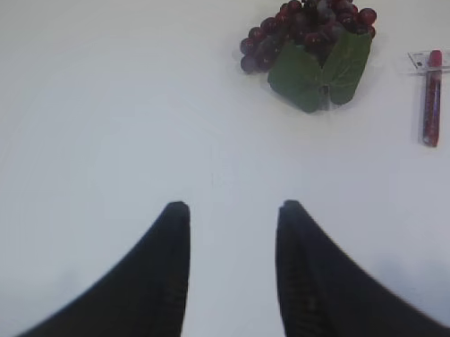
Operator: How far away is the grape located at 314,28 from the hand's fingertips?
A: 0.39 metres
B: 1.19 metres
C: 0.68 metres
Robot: A
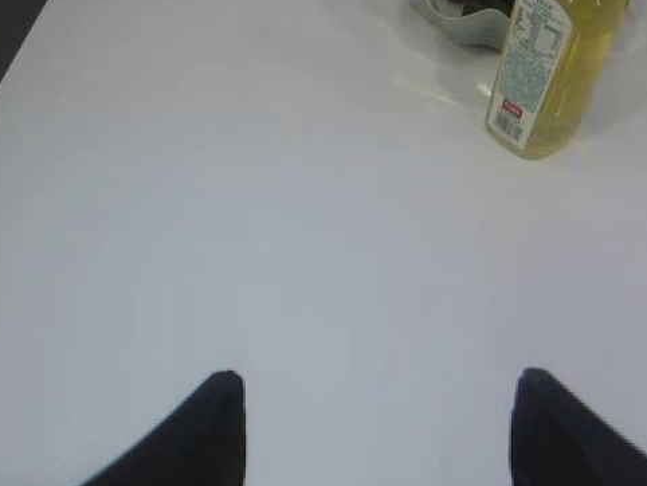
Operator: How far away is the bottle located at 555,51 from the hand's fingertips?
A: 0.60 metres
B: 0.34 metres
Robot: B
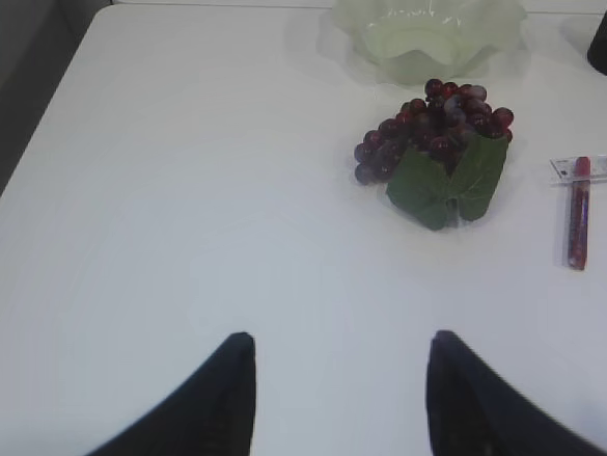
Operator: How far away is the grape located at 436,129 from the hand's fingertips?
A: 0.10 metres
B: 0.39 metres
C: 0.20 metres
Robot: B
